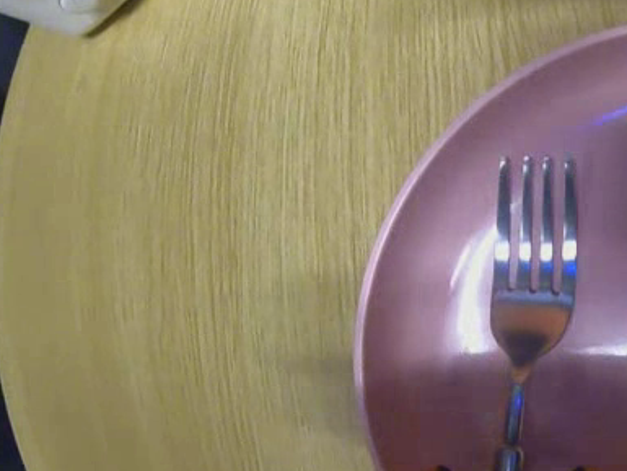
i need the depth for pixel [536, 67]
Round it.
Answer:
Roughly 0.13 metres from the viewpoint.
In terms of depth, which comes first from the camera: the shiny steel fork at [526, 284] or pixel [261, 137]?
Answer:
Closer: the shiny steel fork at [526, 284]
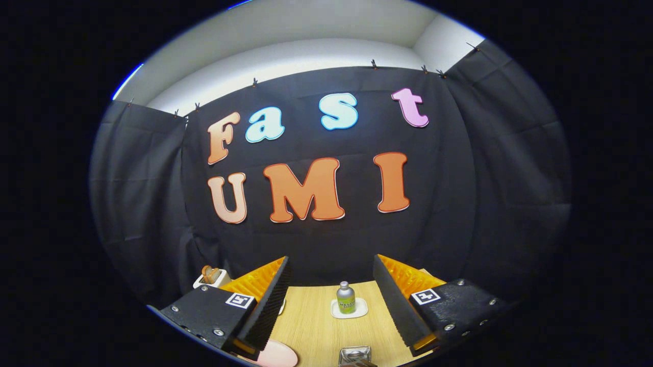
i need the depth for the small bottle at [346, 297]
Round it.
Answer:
Roughly 0.43 metres from the viewpoint.
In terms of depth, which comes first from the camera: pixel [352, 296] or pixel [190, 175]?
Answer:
Closer: pixel [352, 296]
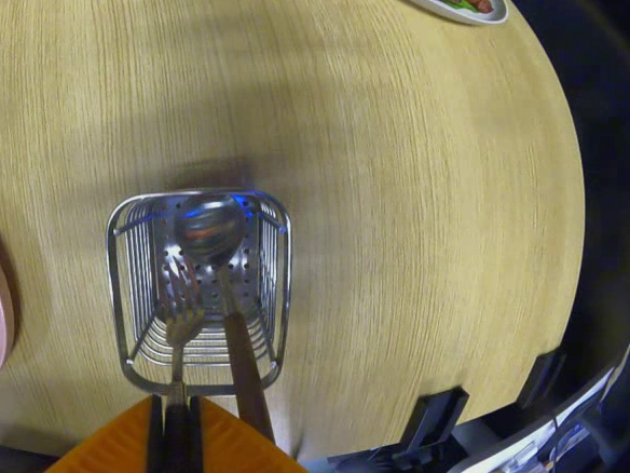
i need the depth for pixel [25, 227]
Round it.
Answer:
Roughly 0.20 metres from the viewpoint.
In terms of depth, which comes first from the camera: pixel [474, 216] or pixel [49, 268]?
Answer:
Closer: pixel [49, 268]
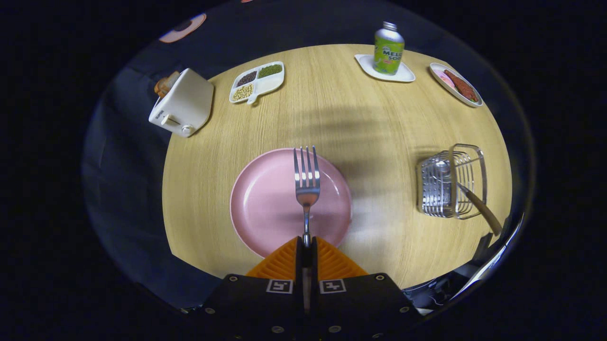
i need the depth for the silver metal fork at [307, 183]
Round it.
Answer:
Roughly 0.17 metres from the viewpoint.
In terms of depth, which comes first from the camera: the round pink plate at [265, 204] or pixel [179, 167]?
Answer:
Closer: the round pink plate at [265, 204]
